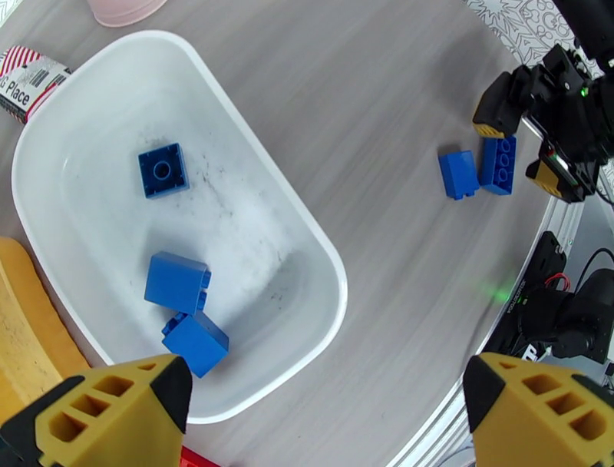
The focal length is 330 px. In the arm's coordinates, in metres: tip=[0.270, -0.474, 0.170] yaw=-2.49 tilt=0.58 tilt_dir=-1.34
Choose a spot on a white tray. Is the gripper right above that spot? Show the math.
White tray: at (146, 94)
Spot straight below the gripper: (265, 299)
Gap right in the image ≈ -0.101 m
Gap up in the image ≈ 0.154 m
Image right, in the arm's axes = (cos(yaw), sin(yaw)) = (cos(-2.49), sin(-2.49)) = (-0.795, -0.606)
Image up, in the arm's axes = (-sin(yaw), cos(yaw)) = (0.606, -0.795)
Move = gap right × image right + gap up × image up = -0.101 × (-0.795, -0.606) + 0.154 × (0.606, -0.795) = (0.174, -0.061) m
Target = tip + move = (0.270, -0.474) + (0.174, -0.061) = (0.444, -0.535) m
Distance to move = √(0.174² + (-0.061)²) = 0.184 m
Lined up (within 0.02 m)? 0.184 ≥ 0.02, so no
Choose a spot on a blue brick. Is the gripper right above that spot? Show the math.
Blue brick: at (497, 164)
Spot straight below the gripper: (265, 299)
Gap right in the image ≈ 0.221 m
Gap up in the image ≈ 0.120 m
Image right, in the arm's axes = (cos(yaw), sin(yaw)) = (cos(-2.49), sin(-2.49)) = (-0.795, -0.606)
Image up, in the arm's axes = (-sin(yaw), cos(yaw)) = (0.606, -0.795)
Move = gap right × image right + gap up × image up = 0.221 × (-0.795, -0.606) + 0.120 × (0.606, -0.795) = (-0.103, -0.229) m
Target = tip + move = (0.270, -0.474) + (-0.103, -0.229) = (0.167, -0.703) m
Distance to move = √((-0.103)² + (-0.229)²) = 0.251 m
Lined up (within 0.02 m)? 0.251 ≥ 0.02, so no
